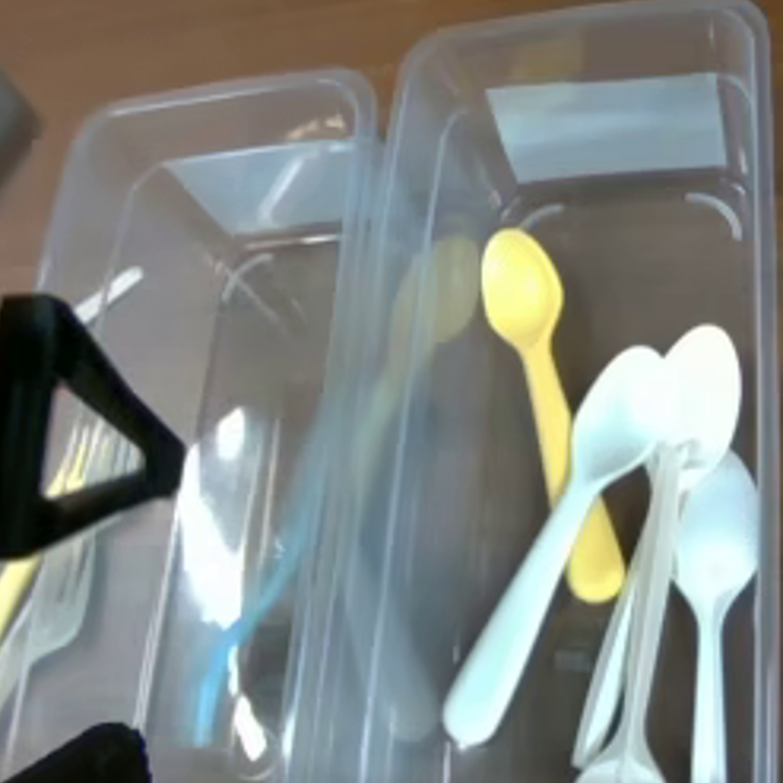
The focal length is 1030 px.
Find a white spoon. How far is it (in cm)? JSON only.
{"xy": [626, 407], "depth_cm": 38.5}
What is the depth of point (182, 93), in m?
0.40
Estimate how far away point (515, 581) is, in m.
0.39
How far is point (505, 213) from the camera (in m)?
0.45
